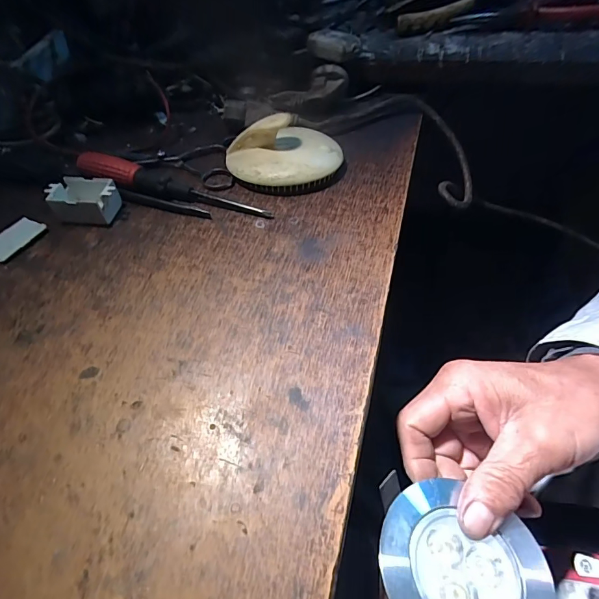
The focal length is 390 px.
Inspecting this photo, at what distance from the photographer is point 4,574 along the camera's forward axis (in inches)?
6.50

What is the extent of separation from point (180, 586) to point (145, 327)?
0.440 ft

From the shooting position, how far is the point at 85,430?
7.86 inches

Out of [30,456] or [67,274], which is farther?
[67,274]

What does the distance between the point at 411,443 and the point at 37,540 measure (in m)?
0.191

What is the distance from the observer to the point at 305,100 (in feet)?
1.210

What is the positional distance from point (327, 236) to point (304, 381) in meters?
0.110

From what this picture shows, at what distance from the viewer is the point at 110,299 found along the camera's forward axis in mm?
253

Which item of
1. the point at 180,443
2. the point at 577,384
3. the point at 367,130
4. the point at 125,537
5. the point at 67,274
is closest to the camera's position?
the point at 125,537

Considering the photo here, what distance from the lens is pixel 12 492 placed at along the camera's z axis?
0.184 meters

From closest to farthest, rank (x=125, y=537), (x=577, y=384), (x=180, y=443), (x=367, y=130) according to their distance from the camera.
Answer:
(x=125, y=537) < (x=180, y=443) < (x=577, y=384) < (x=367, y=130)

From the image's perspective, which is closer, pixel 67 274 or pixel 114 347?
pixel 114 347

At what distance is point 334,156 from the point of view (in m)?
0.312

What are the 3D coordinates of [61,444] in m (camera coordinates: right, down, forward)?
(-0.118, 0.072, 0.196)

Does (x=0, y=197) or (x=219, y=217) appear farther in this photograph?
(x=0, y=197)

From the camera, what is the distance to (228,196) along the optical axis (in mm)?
314

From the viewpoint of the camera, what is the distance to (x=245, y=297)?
9.72 inches

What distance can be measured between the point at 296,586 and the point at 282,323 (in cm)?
12.7

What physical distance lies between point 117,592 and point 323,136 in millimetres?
316

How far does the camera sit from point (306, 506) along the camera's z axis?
0.570 ft

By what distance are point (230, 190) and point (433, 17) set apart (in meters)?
0.274

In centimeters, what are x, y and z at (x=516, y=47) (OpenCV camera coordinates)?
(19.8, -23.0, 36.0)

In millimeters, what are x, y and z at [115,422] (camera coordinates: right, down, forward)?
(-94, 63, 201)
